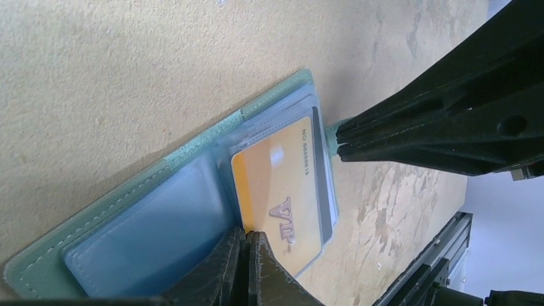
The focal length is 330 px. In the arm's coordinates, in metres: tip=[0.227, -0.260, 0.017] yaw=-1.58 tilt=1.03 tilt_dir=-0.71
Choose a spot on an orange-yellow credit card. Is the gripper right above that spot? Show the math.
Orange-yellow credit card: at (274, 166)
Where the gripper would land: (229, 230)
Error right in the image ≈ 0.022 m
Error up in the image ≈ 0.030 m
Image right, in the arm's axes = (cos(yaw), sin(yaw)) = (cos(-1.58), sin(-1.58)) = (-0.009, -1.000)
Image up, in the arm's axes = (-sin(yaw), cos(yaw)) = (1.000, -0.009)
Move = error right * image right + error up * image up = 0.022 * (-0.009, -1.000) + 0.030 * (1.000, -0.009) = (0.030, -0.022) m
New position = tip + move = (0.227, -0.260) + (0.030, -0.022) = (0.257, -0.282) m
Length of the move = sqrt(0.030^2 + (-0.022)^2) = 0.037 m
Lined up (within 0.02 m)? 0.037 >= 0.02, so no
